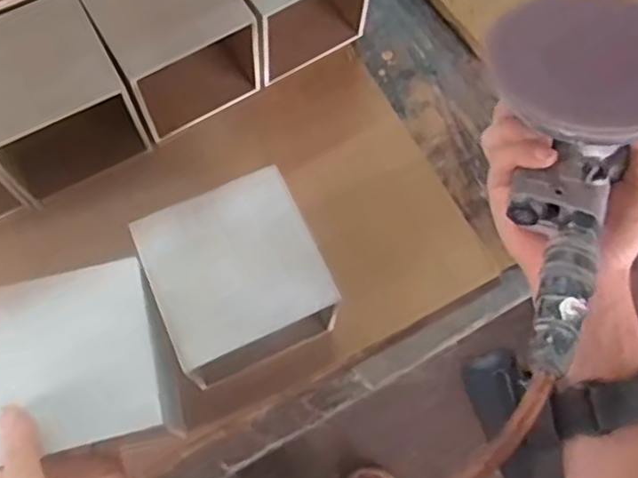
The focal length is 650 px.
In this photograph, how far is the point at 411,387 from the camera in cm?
125.3

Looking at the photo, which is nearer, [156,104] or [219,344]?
[219,344]

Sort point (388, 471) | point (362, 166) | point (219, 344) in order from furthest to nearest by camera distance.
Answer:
1. point (388, 471)
2. point (362, 166)
3. point (219, 344)

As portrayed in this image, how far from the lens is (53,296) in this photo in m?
0.433

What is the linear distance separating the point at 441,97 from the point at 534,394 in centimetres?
37.3

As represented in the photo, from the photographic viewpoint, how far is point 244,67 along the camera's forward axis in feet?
1.979

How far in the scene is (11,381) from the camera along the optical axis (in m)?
0.410

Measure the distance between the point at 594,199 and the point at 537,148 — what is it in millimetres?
41

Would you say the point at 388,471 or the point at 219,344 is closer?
the point at 219,344

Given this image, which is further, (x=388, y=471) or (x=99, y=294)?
(x=388, y=471)

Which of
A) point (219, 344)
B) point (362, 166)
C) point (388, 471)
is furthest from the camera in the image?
point (388, 471)

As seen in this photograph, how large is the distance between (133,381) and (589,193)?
11.50 inches

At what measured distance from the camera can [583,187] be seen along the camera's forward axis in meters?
0.361

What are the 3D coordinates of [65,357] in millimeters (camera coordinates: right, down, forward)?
(-161, 73, 420)

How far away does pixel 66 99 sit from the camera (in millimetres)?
475

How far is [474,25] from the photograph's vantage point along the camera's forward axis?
24.87 inches

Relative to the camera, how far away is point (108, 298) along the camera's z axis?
0.433 metres

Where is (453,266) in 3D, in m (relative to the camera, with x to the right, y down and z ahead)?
(0.115, 0.021, 0.573)

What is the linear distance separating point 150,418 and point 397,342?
231mm

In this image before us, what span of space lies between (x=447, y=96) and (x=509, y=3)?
0.116 metres

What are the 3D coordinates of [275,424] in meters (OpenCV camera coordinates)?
(-0.035, 0.141, 0.530)

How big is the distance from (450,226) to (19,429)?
361 mm

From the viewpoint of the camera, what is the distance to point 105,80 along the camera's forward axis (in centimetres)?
48.6
